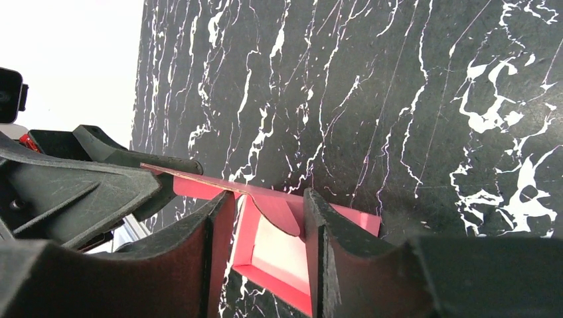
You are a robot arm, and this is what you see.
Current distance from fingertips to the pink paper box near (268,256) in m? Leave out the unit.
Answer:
0.145
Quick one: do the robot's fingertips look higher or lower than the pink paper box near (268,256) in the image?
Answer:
higher
